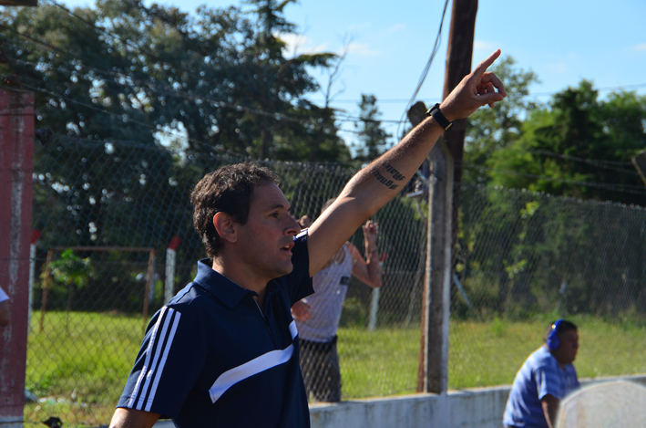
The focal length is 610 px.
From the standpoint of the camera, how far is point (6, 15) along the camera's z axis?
75.5 ft

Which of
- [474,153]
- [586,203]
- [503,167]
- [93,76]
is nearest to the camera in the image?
[586,203]

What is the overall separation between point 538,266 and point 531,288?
304 millimetres

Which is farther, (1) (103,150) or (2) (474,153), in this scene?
(2) (474,153)

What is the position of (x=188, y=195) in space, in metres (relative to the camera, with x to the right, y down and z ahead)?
(-1.44, -0.19, 6.50)

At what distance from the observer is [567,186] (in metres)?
26.9

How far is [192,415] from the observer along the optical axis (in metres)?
1.68

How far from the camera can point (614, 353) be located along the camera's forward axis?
8.28m

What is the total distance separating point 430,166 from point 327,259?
134 inches

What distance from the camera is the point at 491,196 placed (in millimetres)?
6320

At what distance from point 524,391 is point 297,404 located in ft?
10.2

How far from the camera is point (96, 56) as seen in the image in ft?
77.3

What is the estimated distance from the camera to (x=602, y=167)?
89.4ft

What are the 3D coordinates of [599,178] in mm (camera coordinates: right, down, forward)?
(12348, -1589, 27281)

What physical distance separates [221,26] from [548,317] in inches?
952

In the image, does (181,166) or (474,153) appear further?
(474,153)

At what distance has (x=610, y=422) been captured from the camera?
1.48 m

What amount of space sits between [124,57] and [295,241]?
2499 centimetres

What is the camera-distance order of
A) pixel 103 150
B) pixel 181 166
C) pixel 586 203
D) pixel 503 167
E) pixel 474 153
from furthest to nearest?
pixel 474 153 → pixel 503 167 → pixel 586 203 → pixel 181 166 → pixel 103 150

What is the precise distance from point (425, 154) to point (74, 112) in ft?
74.8

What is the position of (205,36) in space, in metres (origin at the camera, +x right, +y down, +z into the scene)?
(-5.50, -8.32, 28.56)

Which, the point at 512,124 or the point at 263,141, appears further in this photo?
the point at 512,124

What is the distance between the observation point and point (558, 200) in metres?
6.94
